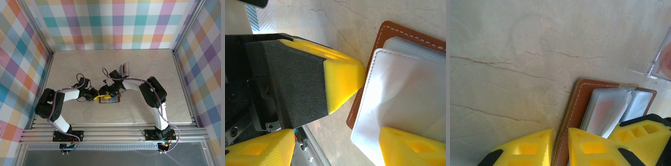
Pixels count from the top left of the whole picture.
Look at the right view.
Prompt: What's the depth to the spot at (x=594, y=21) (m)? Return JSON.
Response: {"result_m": 0.079}

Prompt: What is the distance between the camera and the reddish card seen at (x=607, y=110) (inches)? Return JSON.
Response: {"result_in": 4.3}

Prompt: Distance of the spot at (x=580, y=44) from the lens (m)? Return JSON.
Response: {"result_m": 0.079}

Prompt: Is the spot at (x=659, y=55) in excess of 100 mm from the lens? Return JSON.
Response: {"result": true}

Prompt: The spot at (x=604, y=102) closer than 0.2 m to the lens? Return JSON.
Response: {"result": true}

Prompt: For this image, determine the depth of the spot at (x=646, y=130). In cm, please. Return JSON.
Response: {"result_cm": 12.0}

